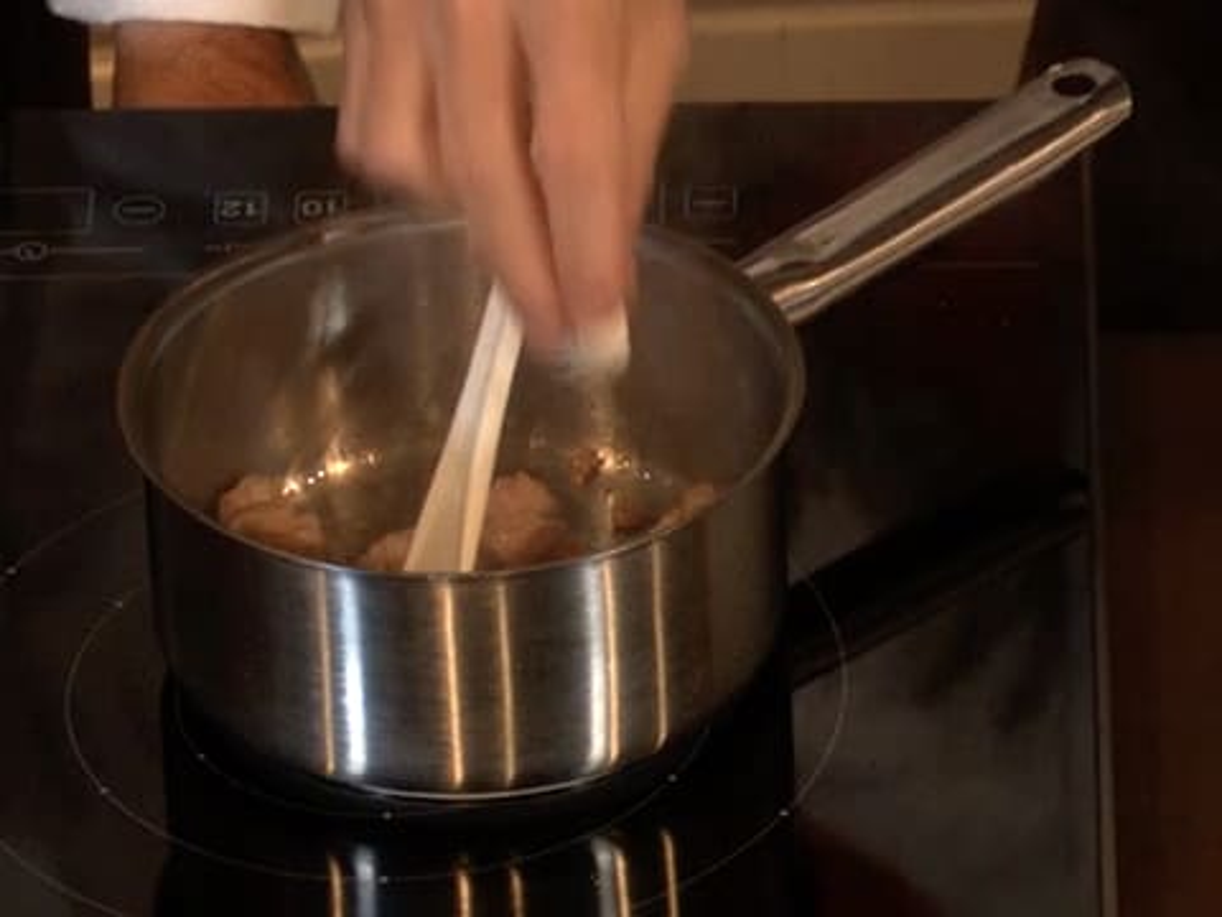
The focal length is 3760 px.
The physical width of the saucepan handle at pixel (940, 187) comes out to 22 millimetres.
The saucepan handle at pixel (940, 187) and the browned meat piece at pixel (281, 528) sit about 210 millimetres from each other.
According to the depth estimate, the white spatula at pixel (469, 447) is 975 millimetres from the camera.
